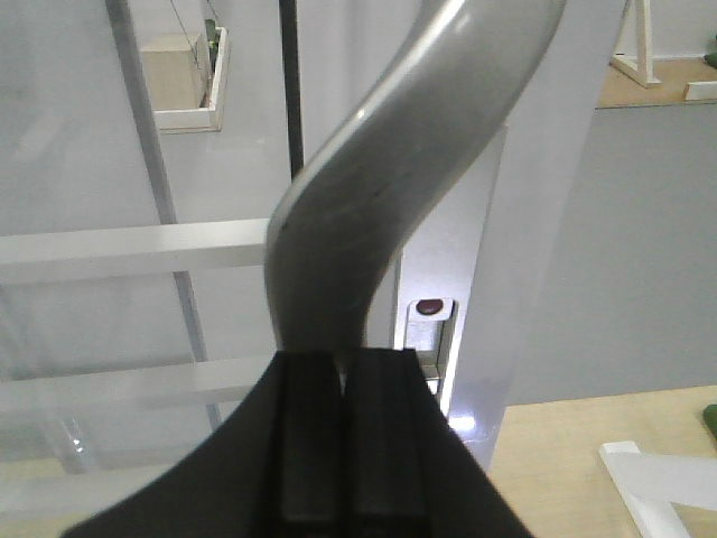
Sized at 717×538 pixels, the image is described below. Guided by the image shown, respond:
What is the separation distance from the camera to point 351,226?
0.098 metres

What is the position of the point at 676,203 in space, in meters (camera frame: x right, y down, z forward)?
(1.120, -0.148, 1.890)

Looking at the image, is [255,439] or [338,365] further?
[338,365]

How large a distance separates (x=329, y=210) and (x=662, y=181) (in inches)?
87.94

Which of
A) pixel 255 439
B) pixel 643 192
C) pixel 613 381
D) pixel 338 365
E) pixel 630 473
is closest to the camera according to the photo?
pixel 255 439

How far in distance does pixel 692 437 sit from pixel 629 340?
293mm

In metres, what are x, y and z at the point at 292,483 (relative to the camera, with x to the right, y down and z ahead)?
(-0.007, 0.032, 0.077)

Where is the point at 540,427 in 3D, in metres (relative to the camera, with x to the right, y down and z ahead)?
(0.415, 0.384, 1.187)

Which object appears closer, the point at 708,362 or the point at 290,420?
the point at 290,420

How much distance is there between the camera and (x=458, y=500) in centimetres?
7.1

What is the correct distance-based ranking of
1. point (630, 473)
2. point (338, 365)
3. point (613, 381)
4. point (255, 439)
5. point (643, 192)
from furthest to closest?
point (643, 192)
point (613, 381)
point (630, 473)
point (338, 365)
point (255, 439)

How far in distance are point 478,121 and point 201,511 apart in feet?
0.228

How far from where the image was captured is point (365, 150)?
3.56 inches

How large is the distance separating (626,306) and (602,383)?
0.306 m

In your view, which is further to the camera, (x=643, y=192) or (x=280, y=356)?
(x=643, y=192)

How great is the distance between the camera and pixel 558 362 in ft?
4.425

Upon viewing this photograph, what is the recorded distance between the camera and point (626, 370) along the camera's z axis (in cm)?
133.4

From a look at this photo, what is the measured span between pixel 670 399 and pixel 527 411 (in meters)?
0.330

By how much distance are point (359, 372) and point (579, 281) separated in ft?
5.332

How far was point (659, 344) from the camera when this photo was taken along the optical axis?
139.8cm

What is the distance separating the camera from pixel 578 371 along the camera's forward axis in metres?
1.329

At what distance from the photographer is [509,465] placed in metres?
1.122

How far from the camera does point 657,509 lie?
1023 mm
